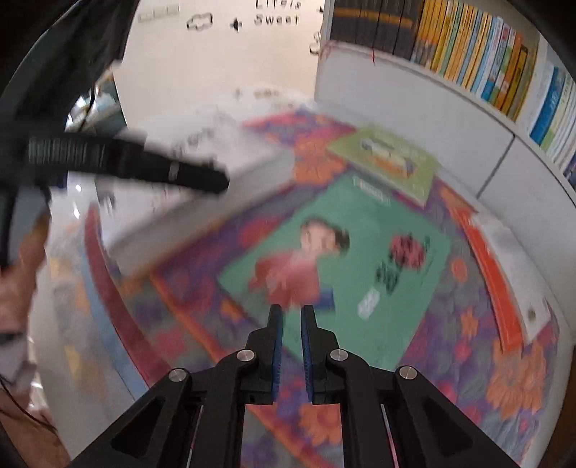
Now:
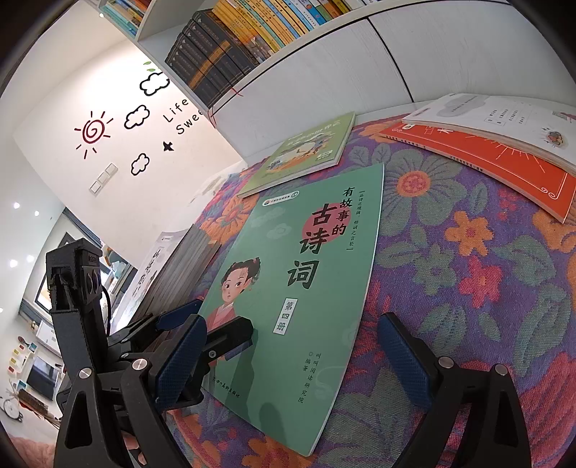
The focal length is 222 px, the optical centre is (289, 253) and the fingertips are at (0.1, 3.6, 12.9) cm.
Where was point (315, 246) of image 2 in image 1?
[399, 264]
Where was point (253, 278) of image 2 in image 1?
[341, 249]
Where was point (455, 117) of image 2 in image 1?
[497, 248]
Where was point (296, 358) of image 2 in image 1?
[370, 339]
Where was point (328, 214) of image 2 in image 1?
[411, 245]
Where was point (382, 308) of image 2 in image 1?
[423, 335]
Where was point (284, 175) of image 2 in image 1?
[375, 169]
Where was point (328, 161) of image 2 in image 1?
[417, 198]
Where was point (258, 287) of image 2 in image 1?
[345, 262]
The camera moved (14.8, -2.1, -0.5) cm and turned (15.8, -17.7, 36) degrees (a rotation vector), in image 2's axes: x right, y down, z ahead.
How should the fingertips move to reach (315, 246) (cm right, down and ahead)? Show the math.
Same point in image 1: (399, 264)
Lens distortion: small
Corrected for the turn = (399, 264) rotated by (-15.8, 17.7, -36) degrees = (502, 224)
Parallax in x = 502 - 315 = 187 px
Pixels from centre = 502 - 289 = 213 px
Depth = (focal length * move right - pixels from centre * move ahead) / parallax = (222 * 14.8 - 213 * (-0.5)) / 187 = (3285.6 - (-106.5)) / 187 = 3392.1 / 187 = 18.1 cm
Right of the camera = (x - centre x) * depth / focal length = (315 - 289) * 18.1 / 222 = 2.1 cm
Down from the camera = (y - centre y) * depth / focal length = (246 - 253) * 18.1 / 222 = -0.6 cm
Offset = (right, down, depth) - fingertips = (2.1, -0.6, 18.1) - (0.1, 3.6, 12.9) = (2.0, -4.2, 5.2) cm
Between the fingers? no
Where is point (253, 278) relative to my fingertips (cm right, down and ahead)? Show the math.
Same point in image 1: (341, 249)
Lens distortion: small
Corrected for the turn = (341, 249) rotated by (-15.8, 17.7, -36) degrees = (424, 253)
Parallax in x = 424 - 253 = 171 px
Pixels from centre = 424 - 289 = 135 px
Depth = (focal length * move right - pixels from centre * move ahead) / parallax = (222 * 14.8 - 135 * (-0.5)) / 171 = (3285.6 - (-67.5)) / 171 = 3353.1 / 171 = 19.6 cm
Right of the camera = (x - centre x) * depth / focal length = (253 - 289) * 19.6 / 222 = -3.2 cm
Down from the camera = (y - centre y) * depth / focal length = (278 - 253) * 19.6 / 222 = 2.2 cm
Offset = (right, down, depth) - fingertips = (-3.2, 2.2, 19.6) - (0.1, 3.6, 12.9) = (-3.3, -1.4, 6.7) cm
Between the fingers? no
